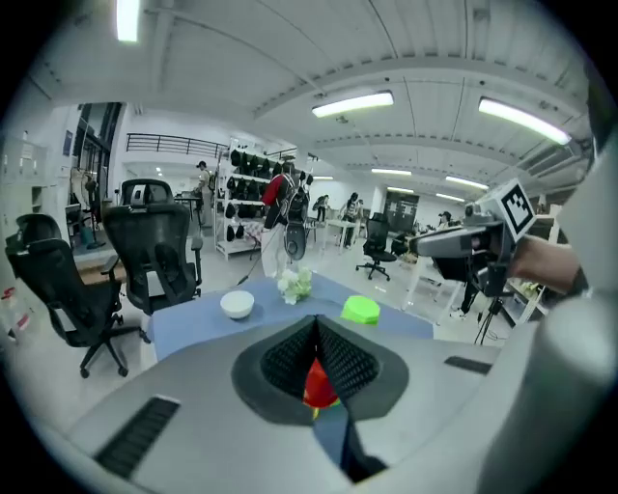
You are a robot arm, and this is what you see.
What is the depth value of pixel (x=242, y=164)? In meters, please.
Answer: 2.11
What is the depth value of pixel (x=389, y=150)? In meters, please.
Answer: 3.13
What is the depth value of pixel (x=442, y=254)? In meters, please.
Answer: 0.15
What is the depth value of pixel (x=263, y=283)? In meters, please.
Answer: 0.60
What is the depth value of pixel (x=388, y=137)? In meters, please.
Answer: 2.58
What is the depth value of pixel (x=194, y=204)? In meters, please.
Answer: 2.99
